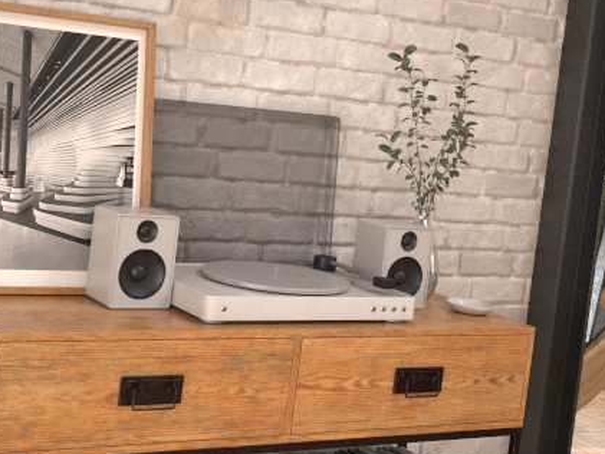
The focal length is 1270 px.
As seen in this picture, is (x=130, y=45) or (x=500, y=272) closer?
(x=130, y=45)

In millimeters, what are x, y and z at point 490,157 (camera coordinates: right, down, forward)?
(496, -184, 3335)

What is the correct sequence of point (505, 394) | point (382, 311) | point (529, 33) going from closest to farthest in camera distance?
point (382, 311) < point (505, 394) < point (529, 33)

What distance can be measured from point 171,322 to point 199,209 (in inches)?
18.0

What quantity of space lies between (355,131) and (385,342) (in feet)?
2.10

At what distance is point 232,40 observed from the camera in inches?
113

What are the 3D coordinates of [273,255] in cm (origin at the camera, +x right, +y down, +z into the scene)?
(-7, 6, 299)

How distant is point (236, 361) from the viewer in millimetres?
2487

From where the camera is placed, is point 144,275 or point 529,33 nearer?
point 144,275

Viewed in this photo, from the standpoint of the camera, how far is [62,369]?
230cm

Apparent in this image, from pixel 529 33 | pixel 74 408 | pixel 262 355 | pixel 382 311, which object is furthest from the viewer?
pixel 529 33

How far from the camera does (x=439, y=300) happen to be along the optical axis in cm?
309

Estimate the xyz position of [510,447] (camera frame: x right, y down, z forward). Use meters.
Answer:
(0.47, 0.50, 2.92)

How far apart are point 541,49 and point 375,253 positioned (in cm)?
86

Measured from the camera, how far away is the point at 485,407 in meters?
2.85

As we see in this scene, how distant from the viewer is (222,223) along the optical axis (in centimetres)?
291

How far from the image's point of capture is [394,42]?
3115mm

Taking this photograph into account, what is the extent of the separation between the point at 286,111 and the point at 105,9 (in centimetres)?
49

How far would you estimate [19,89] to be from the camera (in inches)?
101

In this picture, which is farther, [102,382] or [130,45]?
[130,45]

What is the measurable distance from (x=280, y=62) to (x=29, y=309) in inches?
34.6

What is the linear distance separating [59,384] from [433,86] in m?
1.34

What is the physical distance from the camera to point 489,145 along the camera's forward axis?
333 cm
